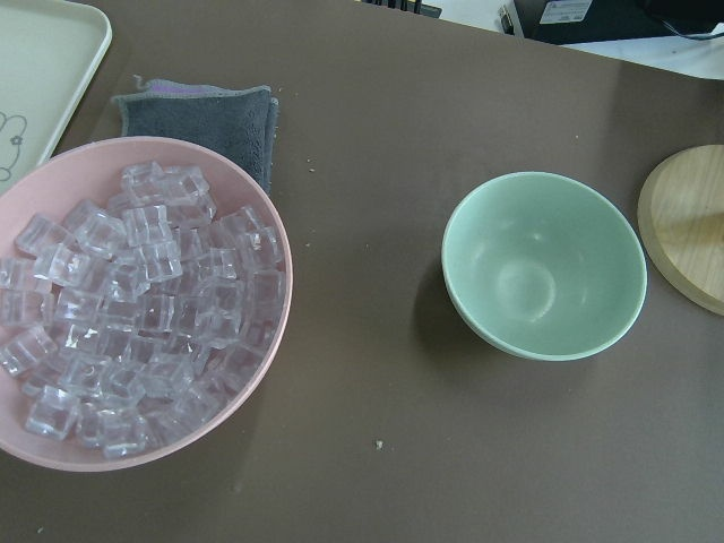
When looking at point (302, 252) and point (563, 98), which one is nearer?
point (302, 252)

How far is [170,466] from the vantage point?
1.155 ft

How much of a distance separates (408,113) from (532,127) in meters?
0.107

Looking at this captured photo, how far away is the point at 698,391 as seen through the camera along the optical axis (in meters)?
0.372

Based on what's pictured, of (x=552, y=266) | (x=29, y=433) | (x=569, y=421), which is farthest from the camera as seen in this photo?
(x=552, y=266)

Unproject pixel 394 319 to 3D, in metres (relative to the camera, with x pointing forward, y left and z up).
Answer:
(0.389, -0.023, -0.037)

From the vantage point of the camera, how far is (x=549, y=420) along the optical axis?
1.195ft

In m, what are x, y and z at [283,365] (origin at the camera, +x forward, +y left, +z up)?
(0.378, 0.058, -0.069)

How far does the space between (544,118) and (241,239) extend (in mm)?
289

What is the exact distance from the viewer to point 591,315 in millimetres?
359

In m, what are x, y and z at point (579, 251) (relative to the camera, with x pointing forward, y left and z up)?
(0.379, -0.157, 0.013)

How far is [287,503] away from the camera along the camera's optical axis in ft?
1.128

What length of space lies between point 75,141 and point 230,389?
0.287 meters

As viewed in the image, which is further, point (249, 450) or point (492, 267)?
point (492, 267)

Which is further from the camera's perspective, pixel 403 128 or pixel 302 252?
pixel 403 128

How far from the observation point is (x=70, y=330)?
335 mm

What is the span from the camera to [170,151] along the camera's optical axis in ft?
1.104

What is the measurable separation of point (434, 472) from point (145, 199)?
263 millimetres

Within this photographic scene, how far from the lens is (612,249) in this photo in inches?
14.27

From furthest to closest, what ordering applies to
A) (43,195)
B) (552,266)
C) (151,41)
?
(151,41) → (552,266) → (43,195)

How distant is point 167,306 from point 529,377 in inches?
10.05

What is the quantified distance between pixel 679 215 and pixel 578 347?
163 millimetres

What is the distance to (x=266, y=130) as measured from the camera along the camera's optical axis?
44.1 cm
